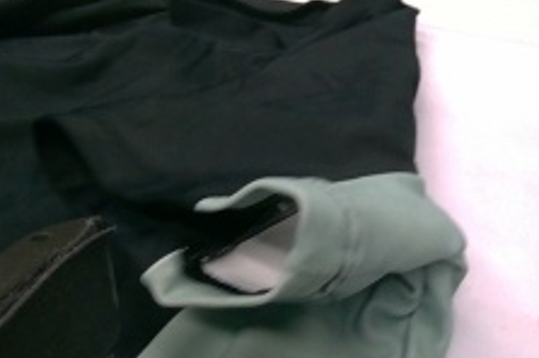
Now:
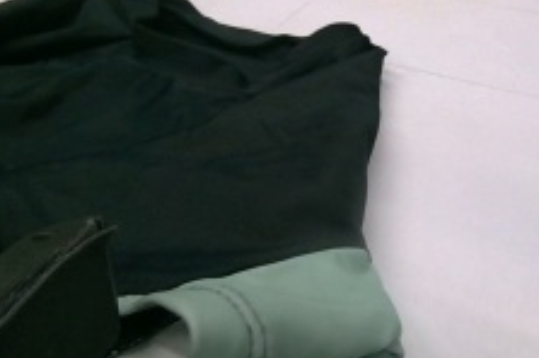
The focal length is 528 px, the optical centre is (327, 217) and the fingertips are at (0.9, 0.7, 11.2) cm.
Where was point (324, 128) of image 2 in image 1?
[370, 74]
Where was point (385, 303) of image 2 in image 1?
[449, 218]
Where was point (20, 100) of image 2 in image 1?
[71, 64]
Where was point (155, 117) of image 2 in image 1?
[202, 76]
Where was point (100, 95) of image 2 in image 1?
[145, 59]
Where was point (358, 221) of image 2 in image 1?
[411, 153]
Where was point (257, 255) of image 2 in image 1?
[326, 174]
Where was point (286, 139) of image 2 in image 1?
[335, 84]
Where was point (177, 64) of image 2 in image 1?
[216, 29]
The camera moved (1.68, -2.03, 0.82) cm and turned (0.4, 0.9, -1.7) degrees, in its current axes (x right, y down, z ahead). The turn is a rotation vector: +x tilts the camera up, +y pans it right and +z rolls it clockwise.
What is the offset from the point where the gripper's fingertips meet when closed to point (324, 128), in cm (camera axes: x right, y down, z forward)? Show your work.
Same point in image 1: (370, 74)
Lens distortion: small
Without the rotation = (370, 74) rotated by (-0.4, -0.9, 1.7) degrees = (366, 79)
Parallax in y = 79 - 128 = -49 px
Pixels from centre = 79 - 217 = -138 px
Depth = (focal length · move down - pixels from centre · move ahead) / parallax = (528 · (-2.03) - (-138) · 0.82) / (-49) = (-1071.84 - (-113.16)) / (-49) = -958.68 / (-49) = 19.6 cm
Right of the camera = (x - centre x) · depth / focal length = (324 - 327) · 19.6 / 528 = -0.1 cm
Down from the camera = (y - centre y) · depth / focal length = (128 - 217) · 19.6 / 528 = -3.3 cm
From the fingertips = (right, down, depth) - fingertips = (-0.1, -3.3, 19.6) - (0.9, 0.7, 11.2) = (-1.0, -4.0, 8.4) cm
Would closing now pinch that exact spot? no
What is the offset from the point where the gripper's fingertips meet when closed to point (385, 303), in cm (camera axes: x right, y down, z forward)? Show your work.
Same point in image 1: (449, 218)
Lens distortion: small
Without the rotation = (449, 218) rotated by (-0.4, -0.9, 1.7) degrees = (440, 225)
Parallax in y = 225 - 303 = -78 px
Pixels from centre = 225 - 217 = 8 px
Depth = (focal length · move down - pixels from centre · move ahead) / parallax = (528 · (-2.03) - 8 · 0.82) / (-78) = (-1071.84 - 6.56) / (-78) = -1078.4 / (-78) = 13.8 cm
Right of the camera = (x - centre x) · depth / focal length = (385 - 327) · 13.8 / 528 = 1.5 cm
Down from the camera = (y - centre y) · depth / focal length = (303 - 217) · 13.8 / 528 = 2.2 cm
From the fingertips = (right, down, depth) - fingertips = (1.5, 2.2, 13.8) - (0.9, 0.7, 11.2) = (0.6, 1.5, 2.6) cm
Would closing now pinch that exact spot? no
